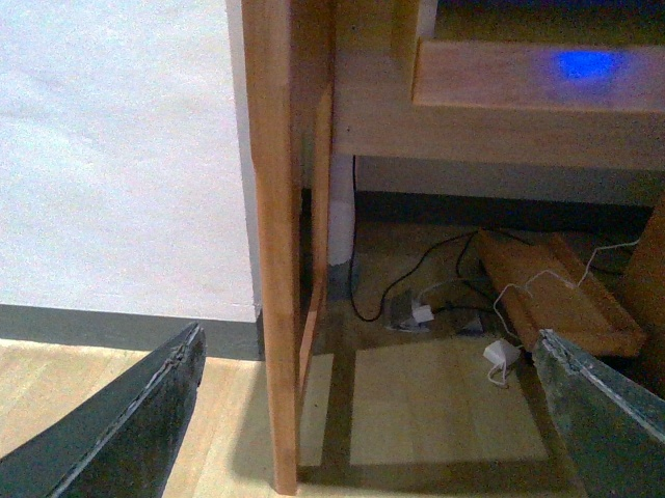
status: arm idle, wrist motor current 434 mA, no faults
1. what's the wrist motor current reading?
The wrist motor current is 434 mA.
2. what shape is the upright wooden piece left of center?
It's a long, narrow, straight rectangular post.
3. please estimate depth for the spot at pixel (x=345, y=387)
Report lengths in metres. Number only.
0.890
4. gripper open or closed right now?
It's open, with a wide gap between the two fingers.
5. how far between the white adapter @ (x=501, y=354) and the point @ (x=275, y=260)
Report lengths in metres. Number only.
0.735
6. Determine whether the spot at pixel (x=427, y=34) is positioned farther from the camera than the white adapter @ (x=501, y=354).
no
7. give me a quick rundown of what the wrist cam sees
Low view under a piece of wooden furniture, with a pale floor and a white wall with a dark baseboard behind it. Black and white cables and a couple of small white plug-like items lie on the floor underneath, next to a tilted wooden panel. Two dark textured gripper fingers show at the bottom left and right.
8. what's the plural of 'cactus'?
Cacti (or cactuses)
